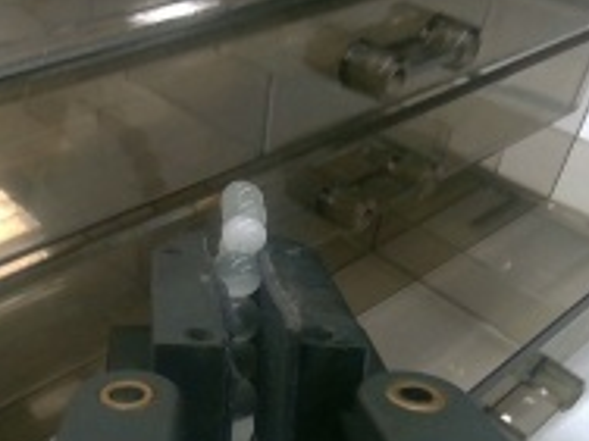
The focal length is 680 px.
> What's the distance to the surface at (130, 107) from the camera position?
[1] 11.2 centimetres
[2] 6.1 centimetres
[1]
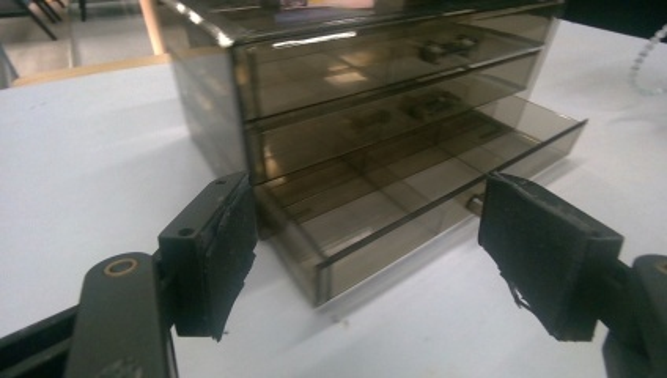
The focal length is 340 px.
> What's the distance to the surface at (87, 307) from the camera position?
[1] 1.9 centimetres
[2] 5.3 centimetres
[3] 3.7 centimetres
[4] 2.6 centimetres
[2]
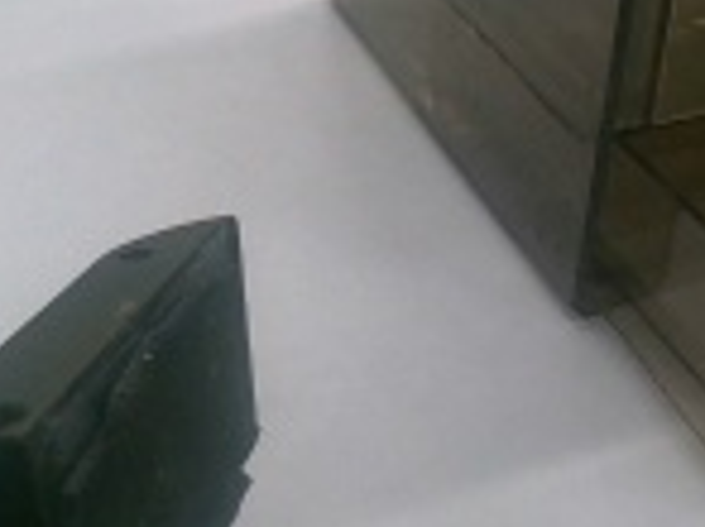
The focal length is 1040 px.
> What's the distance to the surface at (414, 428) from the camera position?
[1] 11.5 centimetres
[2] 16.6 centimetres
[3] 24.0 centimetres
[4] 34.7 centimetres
[2]
